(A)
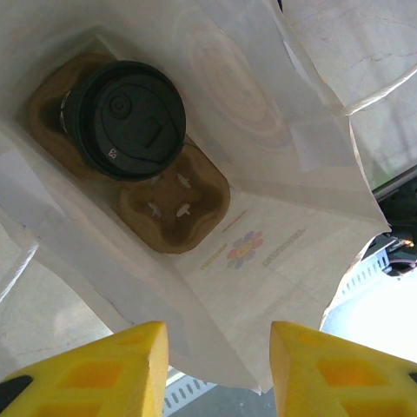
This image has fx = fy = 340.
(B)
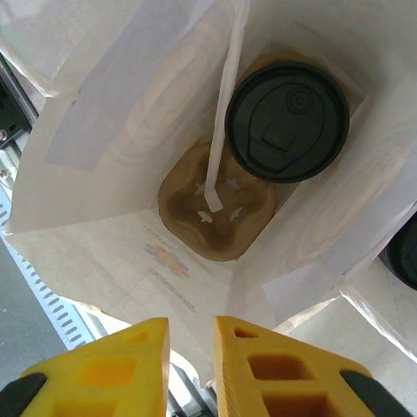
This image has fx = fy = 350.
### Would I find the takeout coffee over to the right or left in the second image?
right

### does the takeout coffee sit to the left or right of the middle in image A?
left

